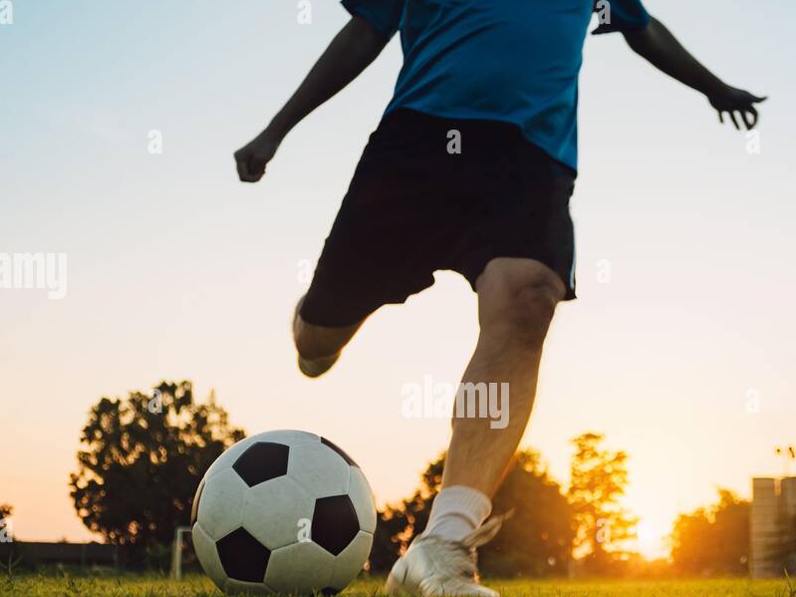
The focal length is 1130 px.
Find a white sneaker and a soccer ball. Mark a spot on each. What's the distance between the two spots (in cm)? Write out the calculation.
White sneaker: pixel (442, 566), depth: about 133.3 cm
Soccer ball: pixel (283, 516), depth: about 146.0 cm
Gap in the image plane: about 21.3 cm
Depth gap = 146.0 - 133.3 = 12.7 cm
Distance = sqrt(gap in the image plane^2 + depth gap^2) = sqrt(21.3^2 + 12.7^2) = 24.8 cm
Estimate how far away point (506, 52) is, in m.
1.425
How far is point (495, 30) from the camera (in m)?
1.439
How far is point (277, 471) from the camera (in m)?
1.510
